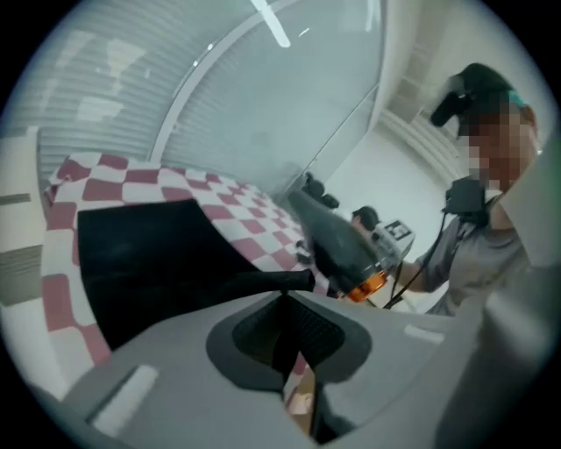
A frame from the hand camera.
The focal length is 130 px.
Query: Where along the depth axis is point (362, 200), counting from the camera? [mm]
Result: It's 1963 mm away.
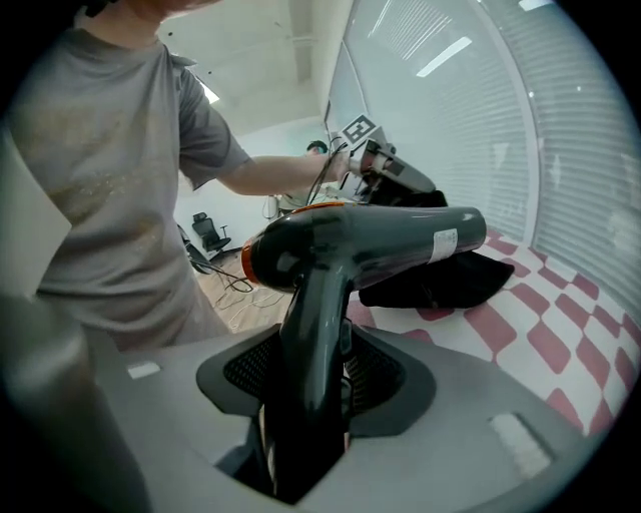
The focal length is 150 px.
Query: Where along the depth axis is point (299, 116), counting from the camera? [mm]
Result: It's 2435 mm away.
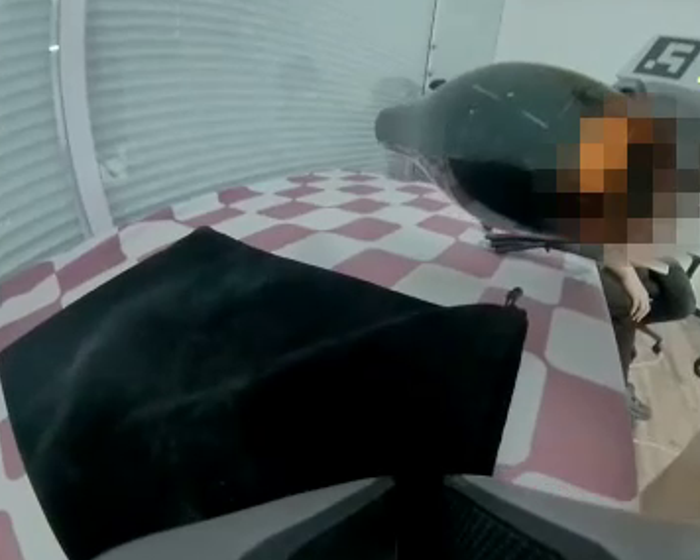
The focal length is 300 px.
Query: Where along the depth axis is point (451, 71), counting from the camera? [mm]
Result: It's 1127 mm away.
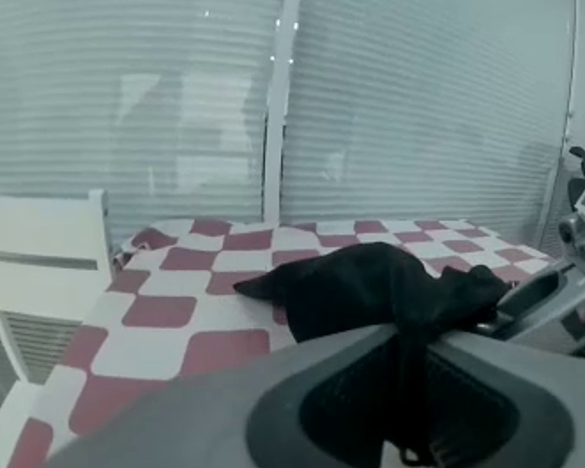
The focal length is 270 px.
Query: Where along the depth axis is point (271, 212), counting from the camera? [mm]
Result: It's 596 mm away.
